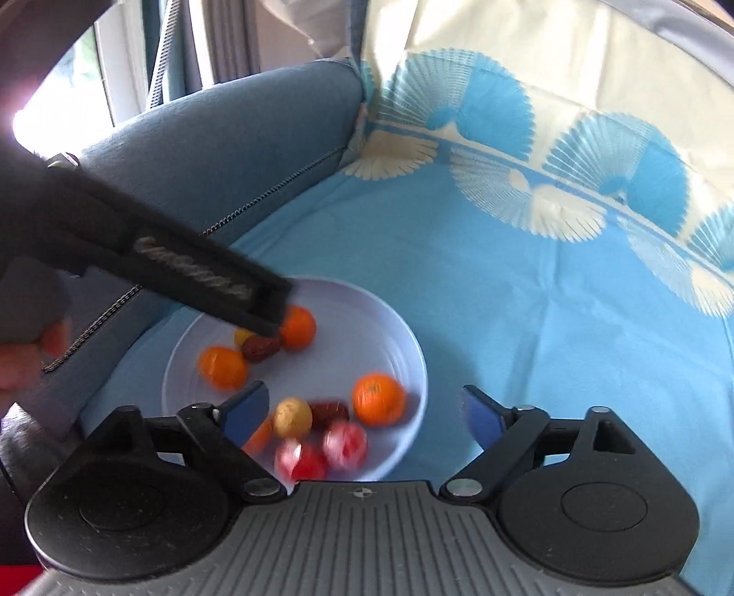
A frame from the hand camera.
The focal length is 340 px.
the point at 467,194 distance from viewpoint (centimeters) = 46.0
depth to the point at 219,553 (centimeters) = 3.8
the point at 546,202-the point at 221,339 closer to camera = point at 221,339
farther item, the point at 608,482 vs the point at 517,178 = point at 517,178
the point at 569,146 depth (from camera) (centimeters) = 42.1
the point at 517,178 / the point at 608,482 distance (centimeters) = 52.9
